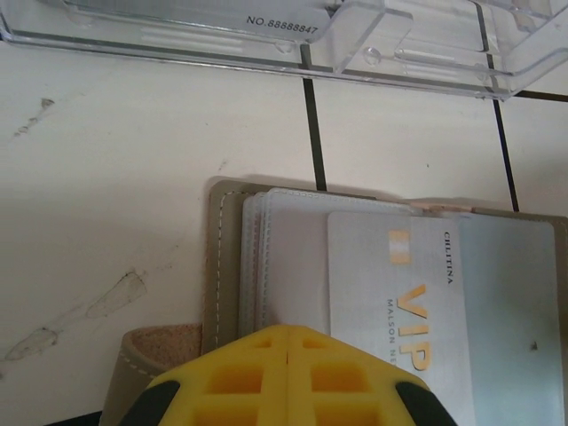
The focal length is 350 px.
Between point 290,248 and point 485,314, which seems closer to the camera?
point 290,248

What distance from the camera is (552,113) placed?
0.180 m

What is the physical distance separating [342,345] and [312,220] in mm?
39

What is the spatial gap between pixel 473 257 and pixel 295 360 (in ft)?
0.294

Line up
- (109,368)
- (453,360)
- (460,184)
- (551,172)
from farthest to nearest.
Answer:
1. (551,172)
2. (460,184)
3. (453,360)
4. (109,368)

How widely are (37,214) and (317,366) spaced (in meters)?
0.077

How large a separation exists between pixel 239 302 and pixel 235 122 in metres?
0.055

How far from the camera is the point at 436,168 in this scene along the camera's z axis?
5.60 inches

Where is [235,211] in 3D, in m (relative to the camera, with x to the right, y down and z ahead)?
(-0.014, -0.001, 0.104)

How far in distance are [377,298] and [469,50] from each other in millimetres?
128

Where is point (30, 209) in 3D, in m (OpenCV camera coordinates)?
(-0.063, -0.002, 0.087)

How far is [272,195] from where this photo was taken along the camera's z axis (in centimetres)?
10.2

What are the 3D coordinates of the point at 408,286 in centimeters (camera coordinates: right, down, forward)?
(4.1, 2.3, 11.4)

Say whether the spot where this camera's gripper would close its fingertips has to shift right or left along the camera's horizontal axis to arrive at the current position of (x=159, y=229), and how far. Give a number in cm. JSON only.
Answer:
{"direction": "left", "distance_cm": 3.6}

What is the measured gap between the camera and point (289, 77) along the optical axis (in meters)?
0.122

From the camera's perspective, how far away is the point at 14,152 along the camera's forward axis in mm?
87

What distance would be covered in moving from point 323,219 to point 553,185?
0.454 feet

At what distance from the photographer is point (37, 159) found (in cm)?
8.9

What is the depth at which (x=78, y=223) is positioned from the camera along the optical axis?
90 mm

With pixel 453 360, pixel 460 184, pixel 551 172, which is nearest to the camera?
pixel 453 360

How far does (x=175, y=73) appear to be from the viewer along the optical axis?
0.348ft

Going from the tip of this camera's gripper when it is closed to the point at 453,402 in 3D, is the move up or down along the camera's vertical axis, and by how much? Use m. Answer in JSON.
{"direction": "down", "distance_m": 0.028}

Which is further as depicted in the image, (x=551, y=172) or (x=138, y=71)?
(x=551, y=172)

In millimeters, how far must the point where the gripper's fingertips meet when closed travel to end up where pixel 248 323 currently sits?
12

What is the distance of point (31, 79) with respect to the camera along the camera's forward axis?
91 millimetres

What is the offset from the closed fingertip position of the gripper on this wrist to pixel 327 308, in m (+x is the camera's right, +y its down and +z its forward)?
(0.012, -0.007, 0.009)

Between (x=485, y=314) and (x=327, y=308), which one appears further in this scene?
(x=485, y=314)
